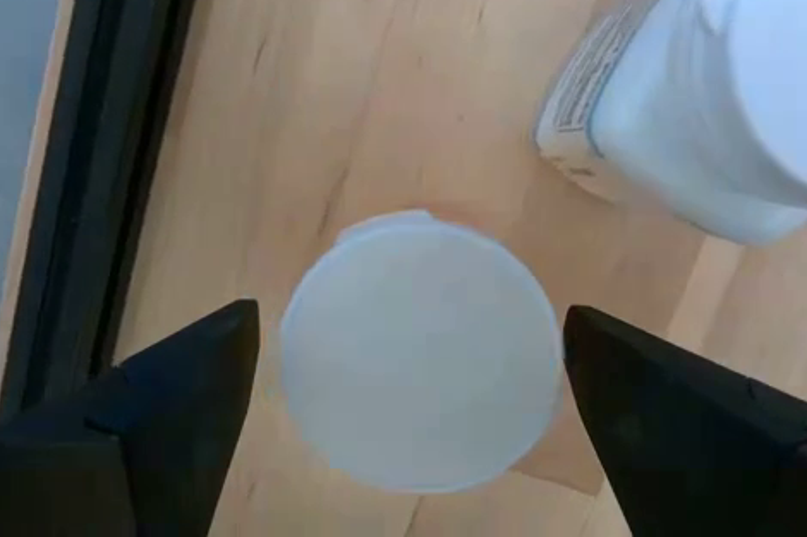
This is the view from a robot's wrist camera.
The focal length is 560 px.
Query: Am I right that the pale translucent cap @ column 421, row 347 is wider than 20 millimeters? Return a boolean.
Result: true
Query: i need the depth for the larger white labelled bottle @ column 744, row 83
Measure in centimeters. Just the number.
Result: 5.8
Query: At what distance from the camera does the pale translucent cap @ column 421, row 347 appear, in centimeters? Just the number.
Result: 8.2
